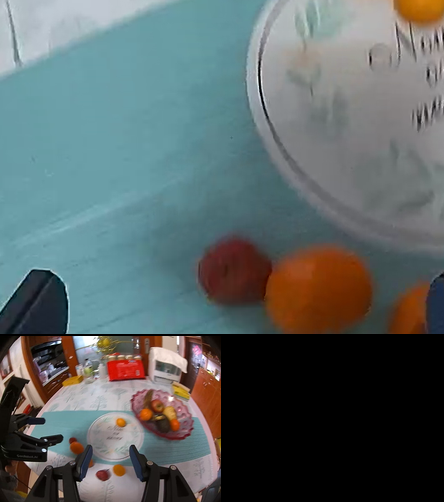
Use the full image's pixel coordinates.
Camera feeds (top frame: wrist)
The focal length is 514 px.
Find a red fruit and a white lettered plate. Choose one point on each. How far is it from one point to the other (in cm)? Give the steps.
Red fruit: at (233, 270), depth ≈ 21.6 cm
White lettered plate: at (411, 177), depth ≈ 25.1 cm
Gap in the image plane ≈ 9.7 cm
Depth gap = 25.1 − 21.6 = 3.5 cm
Straight-line distance = √(gap in the image plane² + depth gap²) = √(9.7² + 3.5²) = 10.3 cm
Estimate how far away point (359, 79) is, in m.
0.28
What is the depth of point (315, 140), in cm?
26.5
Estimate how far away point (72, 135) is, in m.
0.28
